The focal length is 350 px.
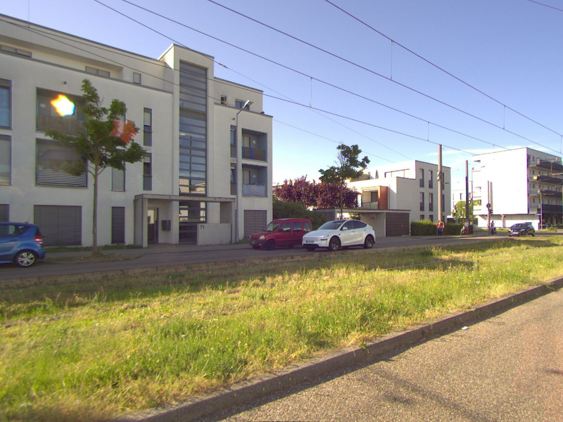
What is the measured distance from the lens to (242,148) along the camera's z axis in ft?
90.3

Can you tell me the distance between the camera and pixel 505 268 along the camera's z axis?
884cm

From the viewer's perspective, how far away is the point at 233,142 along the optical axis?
26.8m

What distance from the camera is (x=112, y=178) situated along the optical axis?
70.0 ft

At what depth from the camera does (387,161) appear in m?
46.6

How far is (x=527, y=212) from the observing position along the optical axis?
7289 centimetres

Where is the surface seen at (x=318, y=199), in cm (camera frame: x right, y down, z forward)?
(435, -128, 4018)

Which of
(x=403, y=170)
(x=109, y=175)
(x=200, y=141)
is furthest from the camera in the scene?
(x=403, y=170)

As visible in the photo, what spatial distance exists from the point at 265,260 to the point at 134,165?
13525 millimetres

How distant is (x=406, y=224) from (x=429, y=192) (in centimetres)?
1306

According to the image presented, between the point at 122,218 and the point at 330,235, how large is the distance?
13.1m

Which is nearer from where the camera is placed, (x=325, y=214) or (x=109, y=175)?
(x=109, y=175)

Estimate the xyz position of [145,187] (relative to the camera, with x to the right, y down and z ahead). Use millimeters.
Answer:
(-8804, -1461, 22560)

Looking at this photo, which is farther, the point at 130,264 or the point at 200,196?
the point at 200,196

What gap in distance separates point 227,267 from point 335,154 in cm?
1556

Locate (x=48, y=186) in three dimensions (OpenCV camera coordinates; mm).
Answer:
(-12854, -1271, 19161)

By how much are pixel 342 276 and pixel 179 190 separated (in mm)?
17876

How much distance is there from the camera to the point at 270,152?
29.1m

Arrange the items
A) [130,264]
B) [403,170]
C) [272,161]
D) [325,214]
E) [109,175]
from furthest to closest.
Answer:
[403,170] → [325,214] → [272,161] → [109,175] → [130,264]

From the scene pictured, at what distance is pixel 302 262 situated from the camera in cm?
1161

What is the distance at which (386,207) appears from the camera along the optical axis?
3405cm

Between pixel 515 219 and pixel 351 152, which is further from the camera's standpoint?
pixel 515 219

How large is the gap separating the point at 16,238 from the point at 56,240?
7.90 metres
